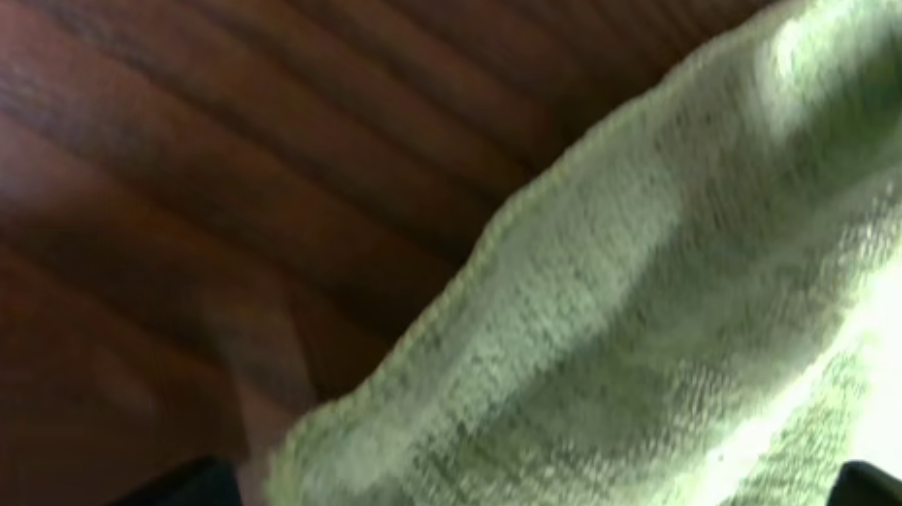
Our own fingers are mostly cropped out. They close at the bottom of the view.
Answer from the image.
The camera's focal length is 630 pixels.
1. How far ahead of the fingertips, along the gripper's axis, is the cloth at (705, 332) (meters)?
Something like 0.040 meters.
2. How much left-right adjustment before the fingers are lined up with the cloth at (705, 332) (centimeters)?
3.7 centimeters right or so.
